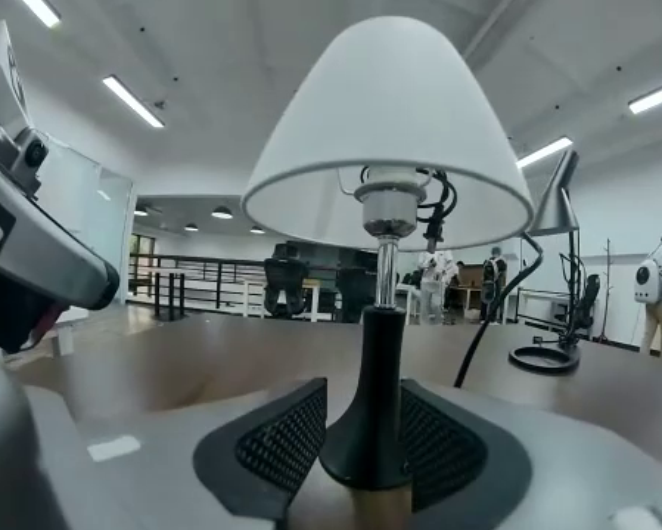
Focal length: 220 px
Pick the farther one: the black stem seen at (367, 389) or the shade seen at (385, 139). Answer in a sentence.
From the camera's viewpoint, the farther of the black stem seen at (367, 389) and the shade seen at (385, 139) is the black stem.
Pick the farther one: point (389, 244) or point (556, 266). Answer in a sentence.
From the camera's viewpoint, the farther of point (389, 244) and point (556, 266) is point (556, 266).
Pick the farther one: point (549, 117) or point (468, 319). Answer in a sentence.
From the camera's viewpoint, the farther of point (549, 117) and point (468, 319) is point (468, 319).
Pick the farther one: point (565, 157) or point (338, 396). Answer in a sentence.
From the camera's viewpoint, the farther of point (565, 157) and point (338, 396) is point (565, 157).
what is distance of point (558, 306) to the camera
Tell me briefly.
The camera sees point (558, 306) at a depth of 227.4 centimeters.
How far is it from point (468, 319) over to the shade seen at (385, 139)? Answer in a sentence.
The real-world distance between point (468, 319) and the shade seen at (385, 139) is approximately 482.4 centimeters.
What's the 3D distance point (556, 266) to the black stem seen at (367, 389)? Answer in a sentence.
Between point (556, 266) and the black stem seen at (367, 389), the distance is 342.3 centimeters.
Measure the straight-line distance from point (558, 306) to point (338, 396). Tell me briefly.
The distance from point (558, 306) to point (338, 396) is 393.9 centimeters.
